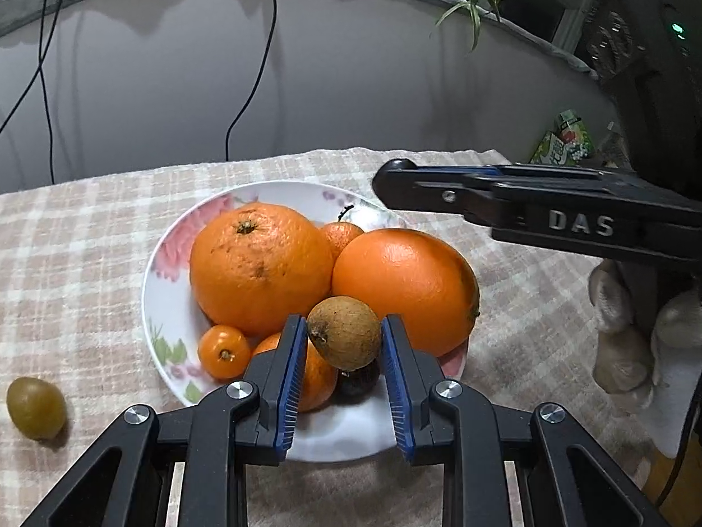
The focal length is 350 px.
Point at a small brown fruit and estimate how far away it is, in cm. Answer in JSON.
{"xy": [343, 328], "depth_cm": 11.2}
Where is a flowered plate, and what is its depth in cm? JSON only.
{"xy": [337, 431], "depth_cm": 13.3}
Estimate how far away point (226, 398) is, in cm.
7.4
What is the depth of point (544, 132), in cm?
71.6
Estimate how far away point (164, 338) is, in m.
0.138
